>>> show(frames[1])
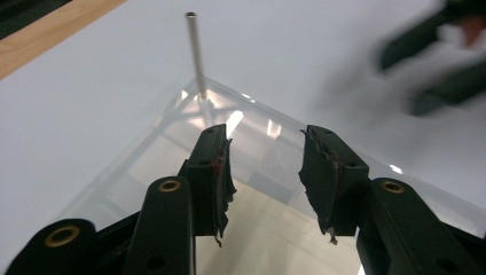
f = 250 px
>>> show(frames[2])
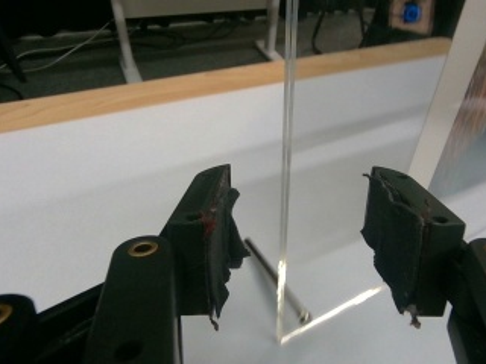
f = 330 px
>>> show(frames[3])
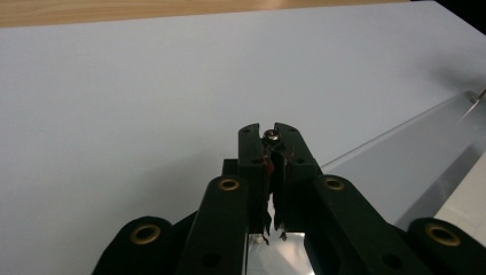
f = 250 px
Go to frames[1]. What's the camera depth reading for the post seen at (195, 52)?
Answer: 23.2 cm
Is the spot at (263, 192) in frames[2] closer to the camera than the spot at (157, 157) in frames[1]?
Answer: nope
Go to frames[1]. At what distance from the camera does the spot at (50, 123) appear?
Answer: 18.5 cm
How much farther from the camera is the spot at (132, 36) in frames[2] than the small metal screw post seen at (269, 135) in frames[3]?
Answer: 181.3 cm
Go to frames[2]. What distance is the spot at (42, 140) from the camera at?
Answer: 29.3 cm
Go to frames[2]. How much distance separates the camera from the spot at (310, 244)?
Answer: 22.8 cm
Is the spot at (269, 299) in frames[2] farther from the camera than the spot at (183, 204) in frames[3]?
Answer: yep
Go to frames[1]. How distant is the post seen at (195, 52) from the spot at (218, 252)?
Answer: 17.4 cm
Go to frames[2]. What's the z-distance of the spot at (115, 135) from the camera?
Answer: 30.3 cm
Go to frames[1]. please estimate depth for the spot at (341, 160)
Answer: 7.4 cm
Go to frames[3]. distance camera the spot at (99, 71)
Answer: 16.8 cm
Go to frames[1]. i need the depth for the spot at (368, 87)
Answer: 21.4 cm
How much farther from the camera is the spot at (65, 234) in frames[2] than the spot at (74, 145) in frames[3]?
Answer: 9.2 cm
